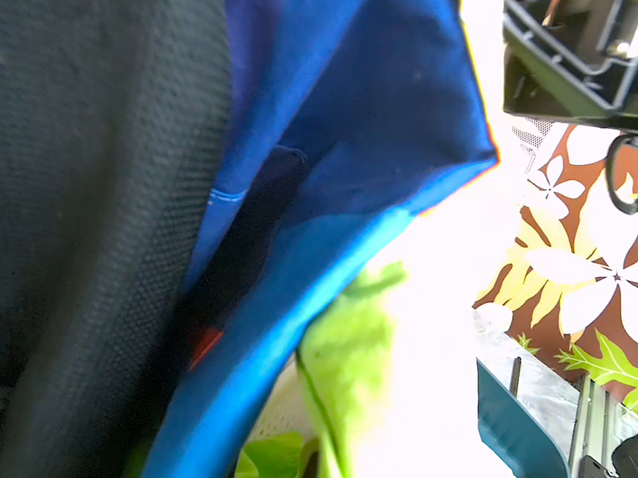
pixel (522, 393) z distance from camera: 635 millimeters
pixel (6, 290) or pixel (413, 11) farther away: pixel (6, 290)
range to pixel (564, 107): 171 millimeters
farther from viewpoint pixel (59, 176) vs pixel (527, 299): pixel (527, 299)
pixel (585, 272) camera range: 686 millimeters
